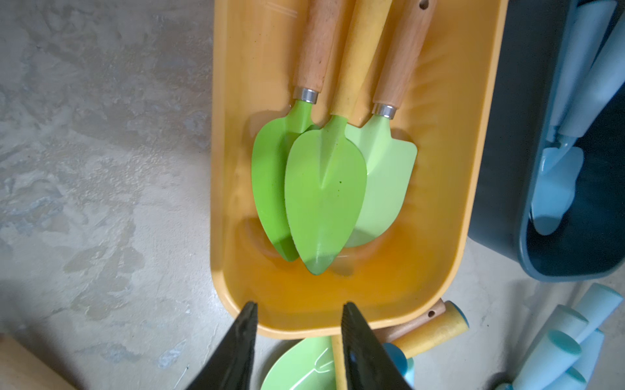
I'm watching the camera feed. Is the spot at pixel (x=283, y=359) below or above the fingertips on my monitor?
below
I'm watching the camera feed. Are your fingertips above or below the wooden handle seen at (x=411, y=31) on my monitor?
below
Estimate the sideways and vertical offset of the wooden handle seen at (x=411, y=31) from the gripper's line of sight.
7.4 cm to the right, 11.2 cm up
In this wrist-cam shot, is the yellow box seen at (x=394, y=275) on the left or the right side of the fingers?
right
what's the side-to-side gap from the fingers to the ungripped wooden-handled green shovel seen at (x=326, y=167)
1.5 cm to the right
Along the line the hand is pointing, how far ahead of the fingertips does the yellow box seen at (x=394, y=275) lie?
about 6.2 cm
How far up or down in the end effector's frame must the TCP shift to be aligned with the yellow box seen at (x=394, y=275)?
4.4 cm down
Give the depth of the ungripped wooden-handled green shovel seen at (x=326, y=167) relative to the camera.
about 16.0 cm
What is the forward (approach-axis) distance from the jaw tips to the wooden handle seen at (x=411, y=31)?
about 12.3 cm
